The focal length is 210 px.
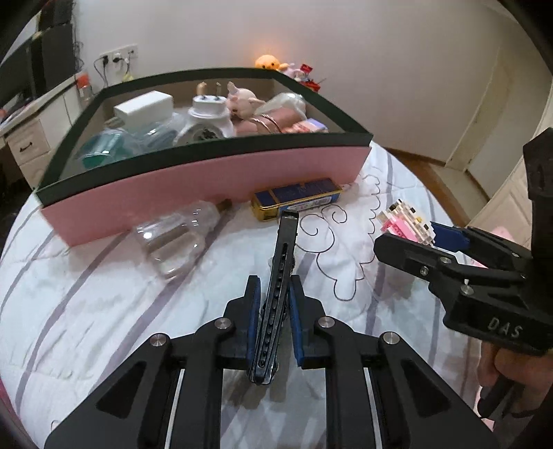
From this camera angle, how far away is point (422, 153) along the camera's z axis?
6.301 ft

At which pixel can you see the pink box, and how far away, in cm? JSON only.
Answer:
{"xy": [207, 175], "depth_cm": 13.5}

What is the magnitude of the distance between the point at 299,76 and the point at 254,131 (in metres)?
1.238

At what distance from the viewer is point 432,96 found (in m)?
1.304

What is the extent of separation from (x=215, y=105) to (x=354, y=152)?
0.426ft

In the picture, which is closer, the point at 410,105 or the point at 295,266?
the point at 295,266

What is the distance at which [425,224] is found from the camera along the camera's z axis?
4.96 inches

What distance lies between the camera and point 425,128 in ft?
5.371

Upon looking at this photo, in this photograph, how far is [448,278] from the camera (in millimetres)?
73

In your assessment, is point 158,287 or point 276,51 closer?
point 158,287

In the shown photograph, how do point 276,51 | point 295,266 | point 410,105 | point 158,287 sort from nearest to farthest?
1. point 158,287
2. point 295,266
3. point 276,51
4. point 410,105

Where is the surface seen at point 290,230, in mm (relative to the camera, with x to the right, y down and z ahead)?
(12, 2, 129)

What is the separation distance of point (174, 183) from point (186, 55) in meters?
1.236

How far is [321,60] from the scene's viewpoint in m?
1.032

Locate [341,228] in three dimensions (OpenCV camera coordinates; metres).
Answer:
(0.058, 0.001, 0.171)

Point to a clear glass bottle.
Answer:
(172, 238)

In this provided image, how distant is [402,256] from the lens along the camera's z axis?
10.6cm

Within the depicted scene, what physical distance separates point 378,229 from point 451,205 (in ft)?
7.348

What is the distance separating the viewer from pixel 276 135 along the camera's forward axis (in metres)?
0.135
